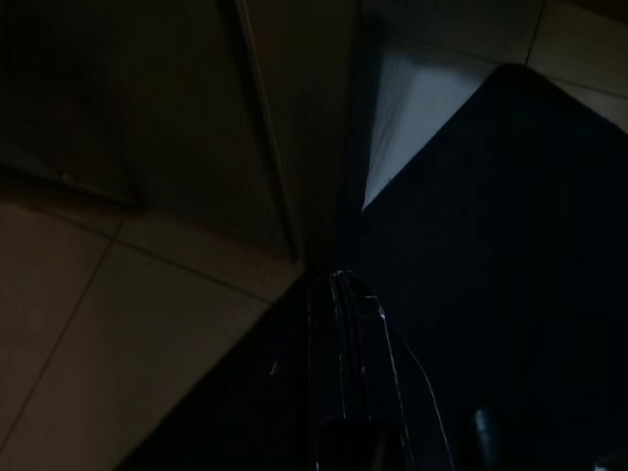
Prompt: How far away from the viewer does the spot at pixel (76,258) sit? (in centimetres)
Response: 73.7

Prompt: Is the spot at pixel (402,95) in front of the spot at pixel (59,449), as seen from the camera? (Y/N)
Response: N.

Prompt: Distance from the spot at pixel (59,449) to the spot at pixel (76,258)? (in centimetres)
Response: 30.6

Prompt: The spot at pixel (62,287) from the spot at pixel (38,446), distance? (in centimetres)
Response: 25.0

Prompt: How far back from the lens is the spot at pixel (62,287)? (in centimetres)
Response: 72.4

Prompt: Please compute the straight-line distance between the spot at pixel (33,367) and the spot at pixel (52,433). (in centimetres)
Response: 11.1

